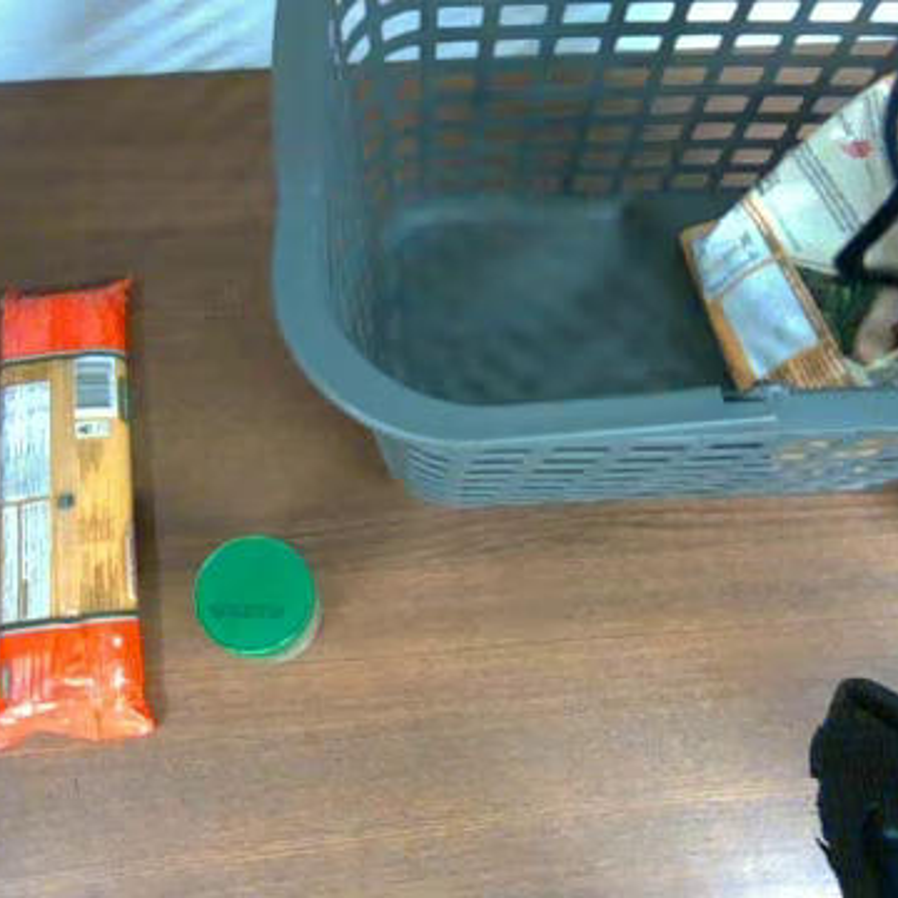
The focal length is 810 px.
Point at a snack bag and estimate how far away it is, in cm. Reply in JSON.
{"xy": [68, 649], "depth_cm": 48.7}
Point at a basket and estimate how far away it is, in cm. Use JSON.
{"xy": [517, 135], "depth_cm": 53.1}
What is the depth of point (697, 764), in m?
0.505
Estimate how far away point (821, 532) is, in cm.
55.6
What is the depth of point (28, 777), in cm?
49.0
